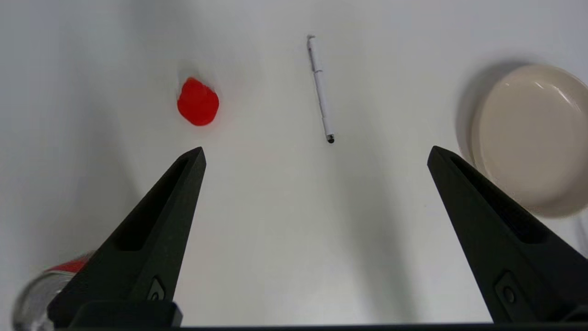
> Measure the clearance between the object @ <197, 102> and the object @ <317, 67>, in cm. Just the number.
12
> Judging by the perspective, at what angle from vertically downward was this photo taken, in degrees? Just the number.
10
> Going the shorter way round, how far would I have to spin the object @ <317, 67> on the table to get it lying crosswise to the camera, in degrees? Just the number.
79
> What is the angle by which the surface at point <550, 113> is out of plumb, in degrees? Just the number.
87
